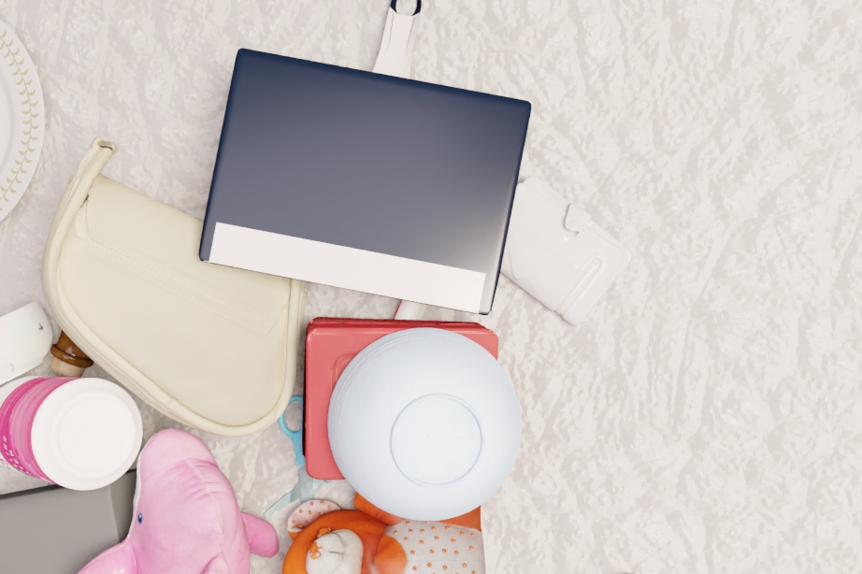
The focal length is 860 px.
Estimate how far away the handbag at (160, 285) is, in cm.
72.6
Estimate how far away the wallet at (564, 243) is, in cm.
71.6
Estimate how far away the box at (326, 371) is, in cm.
70.6
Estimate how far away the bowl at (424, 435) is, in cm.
62.9
